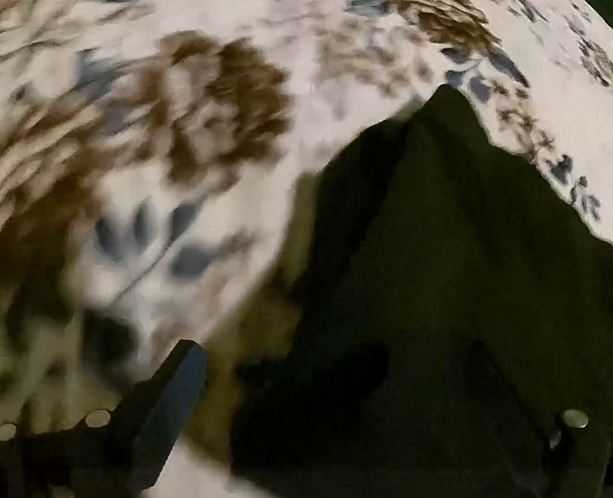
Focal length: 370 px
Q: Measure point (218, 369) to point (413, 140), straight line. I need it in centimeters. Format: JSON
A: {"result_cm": 18.0}
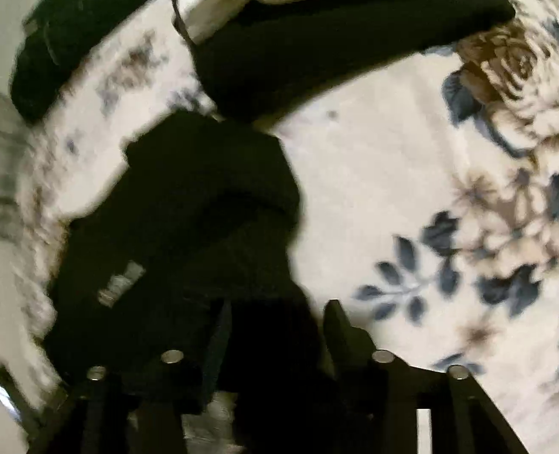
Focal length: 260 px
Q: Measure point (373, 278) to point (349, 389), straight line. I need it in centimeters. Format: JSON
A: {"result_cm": 11.4}
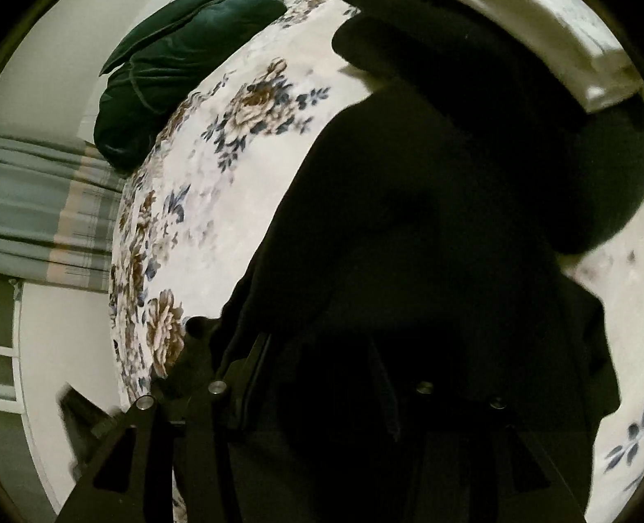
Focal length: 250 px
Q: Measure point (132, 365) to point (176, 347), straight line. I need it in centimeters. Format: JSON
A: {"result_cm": 34.0}
